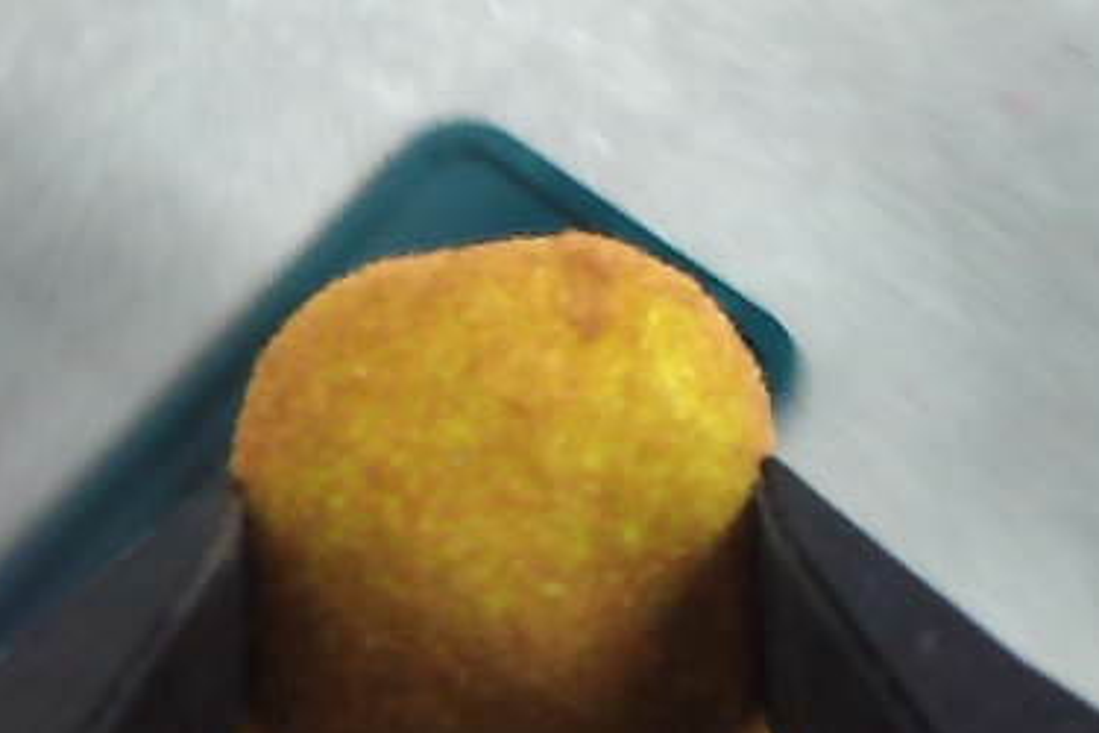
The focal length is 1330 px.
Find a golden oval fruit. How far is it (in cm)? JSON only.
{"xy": [505, 450], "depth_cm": 10.5}
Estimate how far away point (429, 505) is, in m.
0.104
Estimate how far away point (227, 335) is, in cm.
44.5
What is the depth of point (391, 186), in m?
0.477
